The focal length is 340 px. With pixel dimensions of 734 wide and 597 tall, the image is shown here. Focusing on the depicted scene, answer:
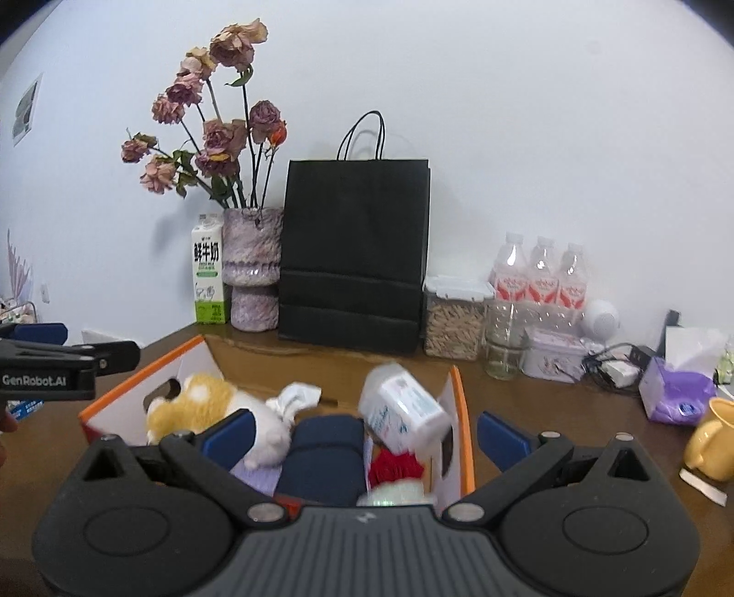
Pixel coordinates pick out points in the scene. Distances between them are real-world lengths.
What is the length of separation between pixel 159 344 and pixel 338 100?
595mm

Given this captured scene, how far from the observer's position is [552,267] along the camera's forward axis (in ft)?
1.847

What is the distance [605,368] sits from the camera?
51.0cm

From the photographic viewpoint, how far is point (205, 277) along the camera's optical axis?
65.6 cm

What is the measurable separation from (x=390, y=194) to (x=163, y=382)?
424mm

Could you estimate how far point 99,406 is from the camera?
9.50 inches

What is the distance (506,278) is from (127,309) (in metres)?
1.060

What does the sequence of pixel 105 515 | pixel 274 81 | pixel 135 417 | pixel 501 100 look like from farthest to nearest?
pixel 274 81 → pixel 501 100 → pixel 135 417 → pixel 105 515

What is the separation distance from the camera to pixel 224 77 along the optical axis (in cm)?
60.1

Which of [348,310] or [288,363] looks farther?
[348,310]

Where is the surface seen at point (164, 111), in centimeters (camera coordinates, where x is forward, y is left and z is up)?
(45.2, 37.7, 40.8)

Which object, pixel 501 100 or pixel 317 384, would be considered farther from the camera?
pixel 501 100

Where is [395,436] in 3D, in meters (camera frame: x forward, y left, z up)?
(0.299, -0.025, -0.095)

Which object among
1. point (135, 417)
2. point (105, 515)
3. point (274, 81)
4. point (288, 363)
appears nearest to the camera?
point (105, 515)

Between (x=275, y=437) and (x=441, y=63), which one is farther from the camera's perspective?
(x=441, y=63)

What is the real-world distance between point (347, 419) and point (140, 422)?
21.9cm

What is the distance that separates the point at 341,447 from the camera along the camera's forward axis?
0.284 meters

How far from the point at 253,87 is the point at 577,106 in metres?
0.693

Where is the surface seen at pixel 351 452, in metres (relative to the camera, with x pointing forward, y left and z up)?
(0.280, 0.014, -0.104)

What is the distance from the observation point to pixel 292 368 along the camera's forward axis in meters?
0.418

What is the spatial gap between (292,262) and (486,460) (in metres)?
0.450

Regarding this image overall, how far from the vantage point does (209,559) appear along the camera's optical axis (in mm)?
40

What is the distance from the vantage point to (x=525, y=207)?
0.561 meters
